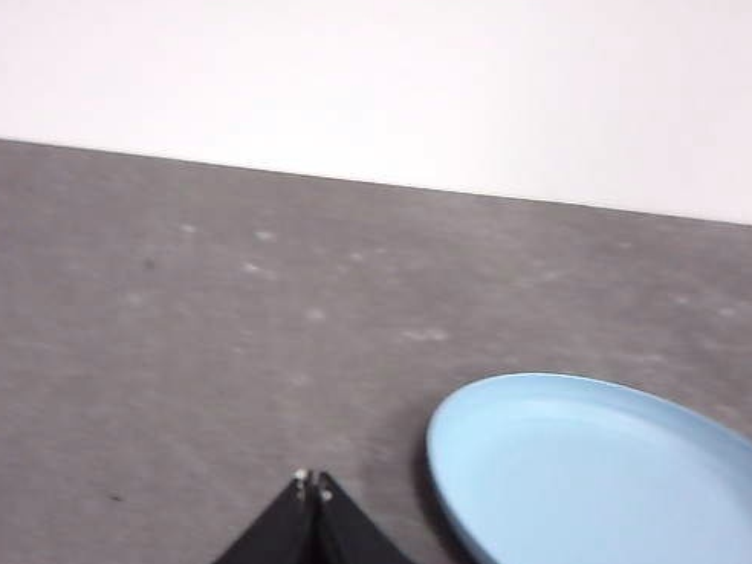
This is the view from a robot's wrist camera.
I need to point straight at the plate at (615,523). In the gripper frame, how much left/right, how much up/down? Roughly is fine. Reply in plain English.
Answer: Move 15 cm right and 12 cm down.
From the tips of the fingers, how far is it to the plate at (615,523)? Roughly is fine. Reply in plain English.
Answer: 26 cm from the fingertips.
